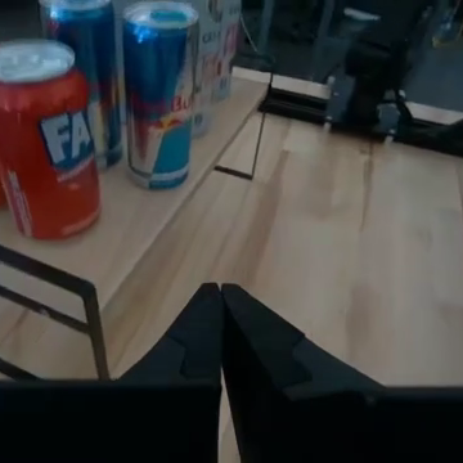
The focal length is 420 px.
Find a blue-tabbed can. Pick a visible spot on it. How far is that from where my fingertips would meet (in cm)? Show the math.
Where the fingertips would meet: at (230, 308), depth ~ 11.0 cm
Blue-tabbed can: at (158, 21), depth ~ 27.1 cm
Ahead = object depth - fingertip depth = 27.1 - 11.0 = 16.1 cm
Right of the fingertips ~ -3.2 cm
Down from the fingertips ~ -16.0 cm
Distance = sqrt(ahead**2 + right**2 + down**2) = sqrt(16.1**2 + (-3.2)**2 + (-16.0)**2) = 22.9 cm
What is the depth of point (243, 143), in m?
0.700
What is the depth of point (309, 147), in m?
0.705
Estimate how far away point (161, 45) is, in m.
0.272
